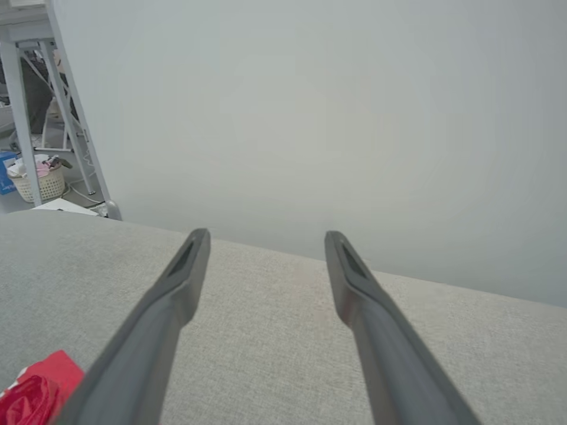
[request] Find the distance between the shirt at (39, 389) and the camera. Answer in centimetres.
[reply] 20.2 centimetres
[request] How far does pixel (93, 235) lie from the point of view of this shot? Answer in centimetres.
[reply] 46.3 centimetres
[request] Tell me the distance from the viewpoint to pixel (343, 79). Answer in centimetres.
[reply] 47.9 centimetres
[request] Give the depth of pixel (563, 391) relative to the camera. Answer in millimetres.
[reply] 272 millimetres
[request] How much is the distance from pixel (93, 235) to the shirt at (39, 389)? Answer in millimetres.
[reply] 310 millimetres
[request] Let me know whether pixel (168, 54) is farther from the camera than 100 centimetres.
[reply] No
